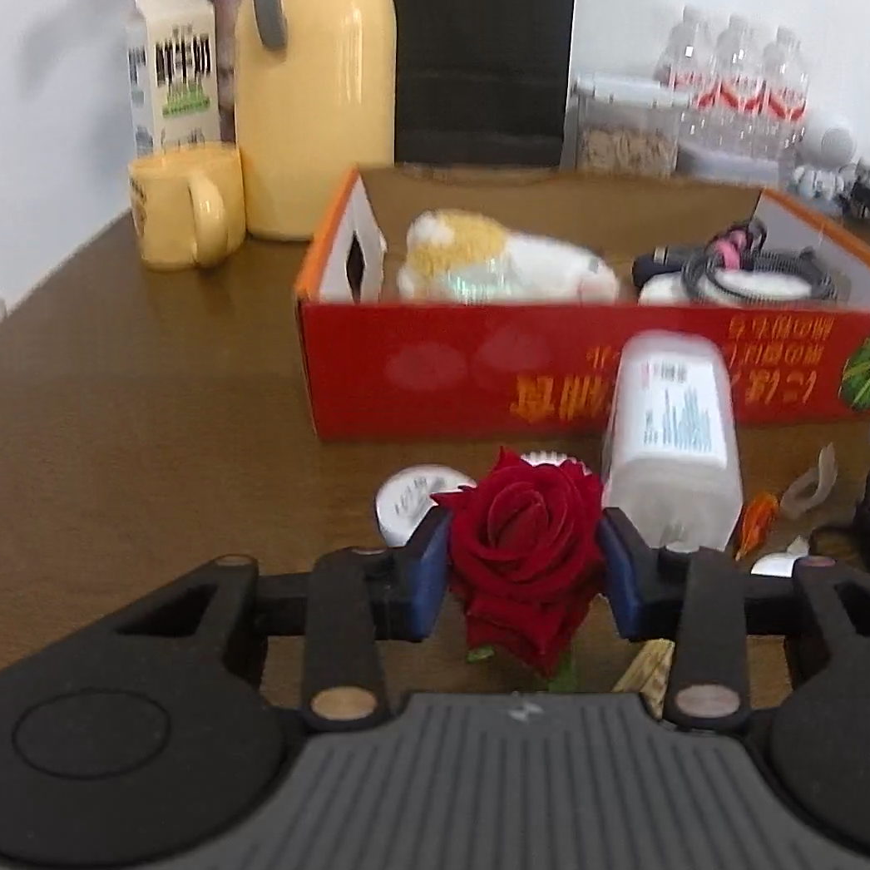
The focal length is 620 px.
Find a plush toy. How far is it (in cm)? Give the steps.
Pixel: (460, 254)
Edge pixels: (408, 254), (605, 263)
Size in the image = √((605 − 408)² + (263 − 254)²) = 197 px
Physical size ≈ 10.8 cm
Distance from the camera = focal length × physical size / size in the image = 620 × 10.8 / 197 = 34.0 cm
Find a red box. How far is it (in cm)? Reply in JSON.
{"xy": [391, 367], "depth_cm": 25.1}
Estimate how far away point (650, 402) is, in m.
0.204
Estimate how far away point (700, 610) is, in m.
0.082
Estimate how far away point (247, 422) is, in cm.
28.0
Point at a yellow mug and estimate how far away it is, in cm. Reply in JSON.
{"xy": [188, 195], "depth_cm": 39.8}
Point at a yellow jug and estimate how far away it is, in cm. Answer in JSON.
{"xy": [317, 29], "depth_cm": 40.1}
